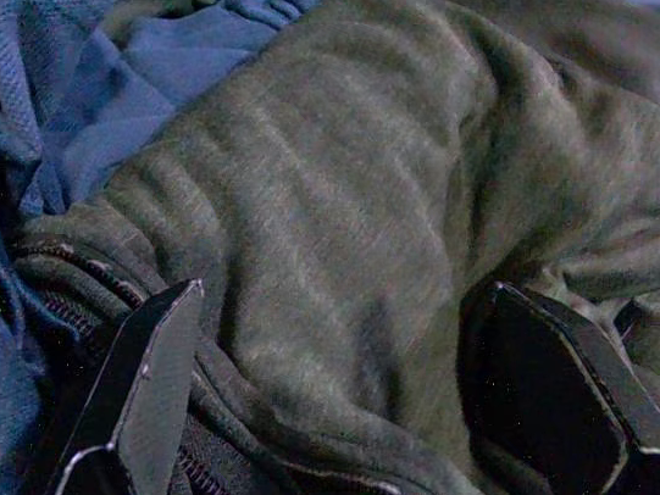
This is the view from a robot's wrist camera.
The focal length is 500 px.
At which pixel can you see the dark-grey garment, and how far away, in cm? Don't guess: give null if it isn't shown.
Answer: (383,192), 15.0 cm
